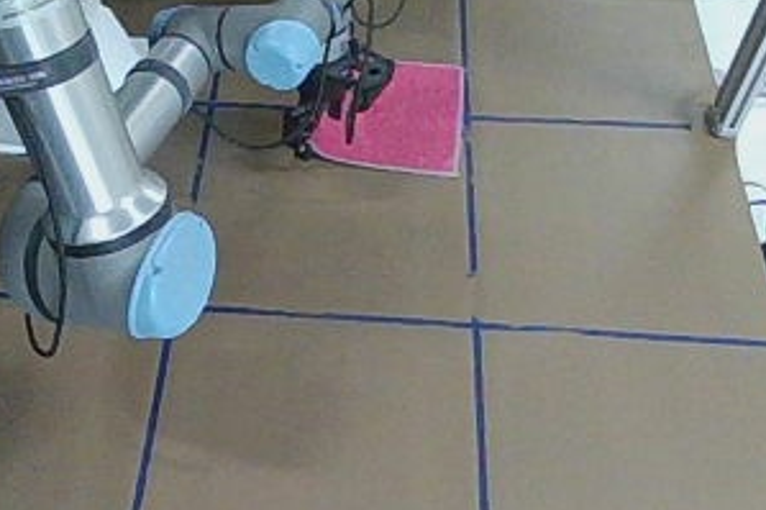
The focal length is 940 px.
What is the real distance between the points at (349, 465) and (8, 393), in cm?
43.4
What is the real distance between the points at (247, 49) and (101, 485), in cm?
53.6
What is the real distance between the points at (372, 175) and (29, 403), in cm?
59.2
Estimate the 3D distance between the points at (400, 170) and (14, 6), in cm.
79.3
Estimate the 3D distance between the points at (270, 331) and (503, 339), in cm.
30.4
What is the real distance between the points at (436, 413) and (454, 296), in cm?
18.7
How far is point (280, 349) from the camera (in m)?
1.21
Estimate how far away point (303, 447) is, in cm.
113.3
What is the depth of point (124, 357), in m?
1.20
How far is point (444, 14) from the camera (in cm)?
161.3
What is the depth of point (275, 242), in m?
1.31
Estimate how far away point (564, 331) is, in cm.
122.7
